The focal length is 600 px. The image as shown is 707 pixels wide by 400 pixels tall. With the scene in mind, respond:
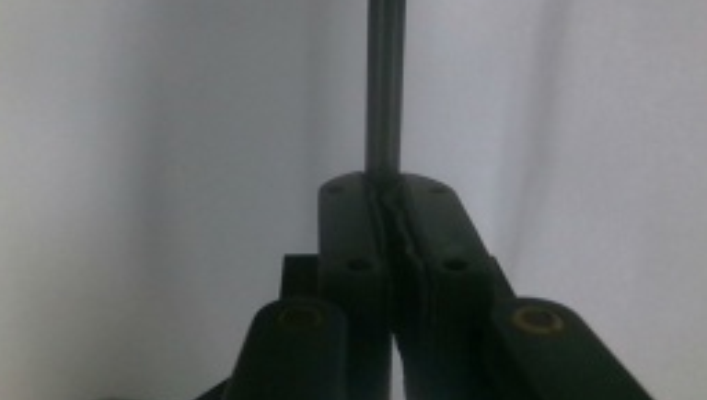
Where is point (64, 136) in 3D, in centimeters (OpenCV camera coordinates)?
(-8.3, -1.8, 16.7)

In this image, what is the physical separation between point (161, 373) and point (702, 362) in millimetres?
148

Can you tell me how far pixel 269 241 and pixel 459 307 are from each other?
99 mm

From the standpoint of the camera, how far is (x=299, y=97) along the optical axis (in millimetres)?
163

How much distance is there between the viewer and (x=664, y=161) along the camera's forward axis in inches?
6.23

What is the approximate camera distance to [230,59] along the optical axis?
0.534ft

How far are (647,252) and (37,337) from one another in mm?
173

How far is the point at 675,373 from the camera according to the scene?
0.163 meters

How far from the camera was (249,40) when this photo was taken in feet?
0.531

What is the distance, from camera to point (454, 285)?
0.074 metres

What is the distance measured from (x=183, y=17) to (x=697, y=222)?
14.7 cm

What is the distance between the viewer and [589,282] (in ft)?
0.532

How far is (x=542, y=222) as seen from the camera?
162 mm

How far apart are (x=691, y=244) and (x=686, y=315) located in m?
0.019

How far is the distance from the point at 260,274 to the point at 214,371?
31 millimetres

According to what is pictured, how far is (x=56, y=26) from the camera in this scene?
165 mm

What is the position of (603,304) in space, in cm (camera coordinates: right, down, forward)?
(6.6, 2.8, 16.2)

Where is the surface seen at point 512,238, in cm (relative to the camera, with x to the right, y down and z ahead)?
(4.2, 1.0, 16.2)
